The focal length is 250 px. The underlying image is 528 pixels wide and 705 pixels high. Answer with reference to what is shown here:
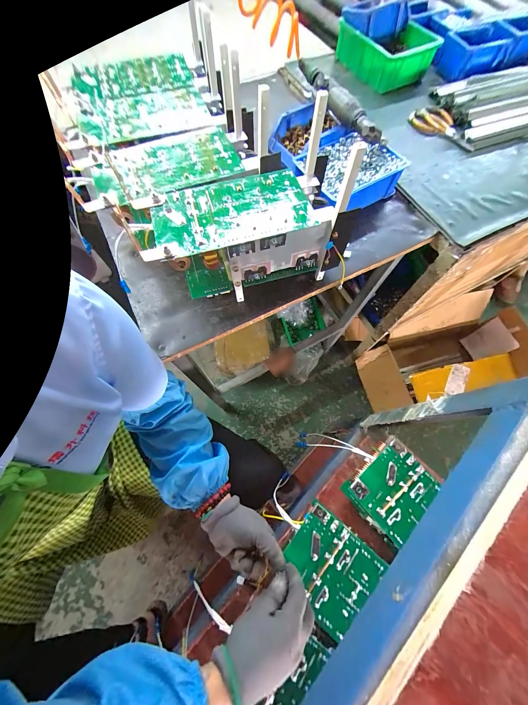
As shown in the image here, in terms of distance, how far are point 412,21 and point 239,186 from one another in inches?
30.62

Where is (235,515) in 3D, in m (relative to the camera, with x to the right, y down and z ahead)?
(-0.043, 0.250, 0.378)

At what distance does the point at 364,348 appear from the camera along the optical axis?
3.275ft

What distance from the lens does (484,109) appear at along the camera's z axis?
582mm

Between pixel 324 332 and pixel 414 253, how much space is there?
375 mm

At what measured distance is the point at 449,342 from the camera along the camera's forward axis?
119.3cm

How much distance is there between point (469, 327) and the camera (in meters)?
1.161

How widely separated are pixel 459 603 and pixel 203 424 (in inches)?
14.37

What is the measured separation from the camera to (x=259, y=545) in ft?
1.194

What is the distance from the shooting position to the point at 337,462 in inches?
21.63

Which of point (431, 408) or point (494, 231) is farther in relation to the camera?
point (494, 231)

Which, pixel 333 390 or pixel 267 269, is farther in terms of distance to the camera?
pixel 333 390

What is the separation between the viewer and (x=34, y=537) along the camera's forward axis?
258 mm

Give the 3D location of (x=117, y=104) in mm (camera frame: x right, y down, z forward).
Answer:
(-262, -443, 439)

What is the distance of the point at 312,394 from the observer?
1140 mm

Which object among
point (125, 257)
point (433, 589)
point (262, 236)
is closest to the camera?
point (433, 589)

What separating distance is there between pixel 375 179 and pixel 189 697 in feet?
2.602

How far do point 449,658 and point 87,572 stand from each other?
4.104ft

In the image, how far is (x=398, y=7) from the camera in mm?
652

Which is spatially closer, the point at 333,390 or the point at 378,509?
the point at 378,509

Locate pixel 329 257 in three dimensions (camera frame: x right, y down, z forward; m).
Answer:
(0.110, -0.160, 0.412)

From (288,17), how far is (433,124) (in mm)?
419

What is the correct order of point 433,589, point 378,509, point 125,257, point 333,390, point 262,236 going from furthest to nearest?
point 333,390, point 125,257, point 378,509, point 262,236, point 433,589
